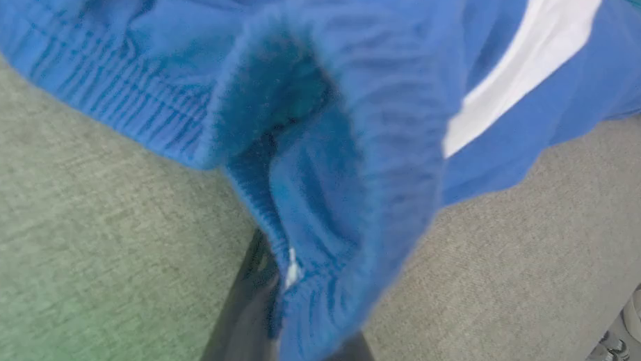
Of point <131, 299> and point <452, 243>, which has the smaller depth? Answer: point <131, 299>
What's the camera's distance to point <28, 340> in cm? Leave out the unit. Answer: 7.1
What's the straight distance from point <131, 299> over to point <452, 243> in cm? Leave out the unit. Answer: 10.6
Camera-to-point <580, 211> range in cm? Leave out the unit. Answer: 16.2
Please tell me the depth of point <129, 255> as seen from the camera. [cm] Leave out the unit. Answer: 8.2
